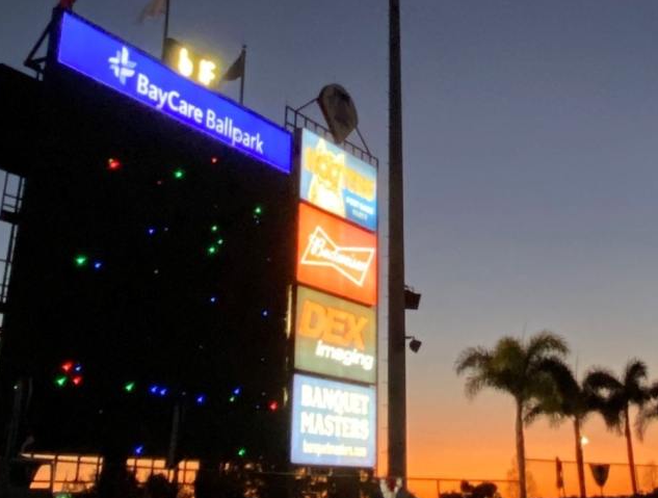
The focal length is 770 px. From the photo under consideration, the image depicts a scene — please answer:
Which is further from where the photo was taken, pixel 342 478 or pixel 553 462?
pixel 553 462

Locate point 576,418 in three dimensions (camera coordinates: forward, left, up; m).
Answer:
(39.36, -12.88, -8.82)

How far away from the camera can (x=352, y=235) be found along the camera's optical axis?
90.2ft

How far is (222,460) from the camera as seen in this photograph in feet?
71.6

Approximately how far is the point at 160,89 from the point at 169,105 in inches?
20.2

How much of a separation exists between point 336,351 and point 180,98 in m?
9.28

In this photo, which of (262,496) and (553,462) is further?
(553,462)

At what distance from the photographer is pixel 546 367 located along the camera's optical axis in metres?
36.7

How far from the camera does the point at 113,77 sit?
2137cm

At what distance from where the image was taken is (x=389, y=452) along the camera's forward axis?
26329mm

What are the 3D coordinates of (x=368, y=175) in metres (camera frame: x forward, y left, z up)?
(29.83, -1.53, 2.84)

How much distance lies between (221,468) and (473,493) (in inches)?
546

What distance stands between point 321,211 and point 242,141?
3.55 meters

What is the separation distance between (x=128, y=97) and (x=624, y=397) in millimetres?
34542

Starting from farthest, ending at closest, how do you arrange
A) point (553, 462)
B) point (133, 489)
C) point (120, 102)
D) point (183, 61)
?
point (553, 462) > point (183, 61) > point (120, 102) > point (133, 489)

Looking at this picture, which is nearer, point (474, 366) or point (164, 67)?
point (164, 67)

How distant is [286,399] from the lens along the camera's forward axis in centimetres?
2306

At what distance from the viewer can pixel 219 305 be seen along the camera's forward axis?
2263cm

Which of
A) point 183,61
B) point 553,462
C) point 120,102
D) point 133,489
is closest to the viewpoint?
point 133,489

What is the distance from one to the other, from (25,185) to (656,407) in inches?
1573

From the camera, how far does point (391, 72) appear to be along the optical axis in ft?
104

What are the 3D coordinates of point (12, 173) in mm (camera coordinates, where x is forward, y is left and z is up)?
(21618, 8679, 2073)

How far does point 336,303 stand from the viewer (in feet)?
83.8
